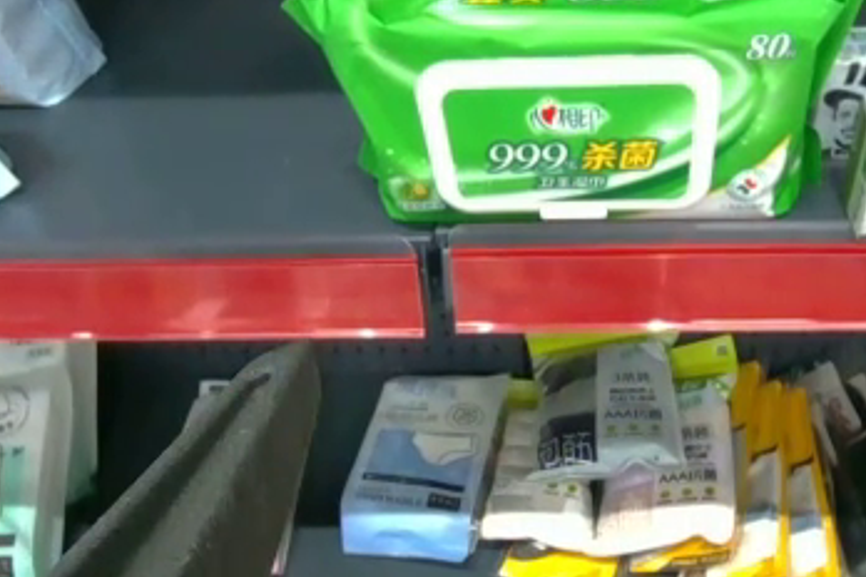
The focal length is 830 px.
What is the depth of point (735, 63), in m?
0.308
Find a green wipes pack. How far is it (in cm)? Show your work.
Position in the image: (581, 88)
Endpoints: (344, 87), (819, 87)
Apparent size = 819 - 344 = 475 px
Real size ≈ 18.5 cm
Depth = focal length × real size / apparent size = 830 × 18.5 / 475 = 32.3 cm
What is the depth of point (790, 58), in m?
0.307
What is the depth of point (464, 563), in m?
0.744
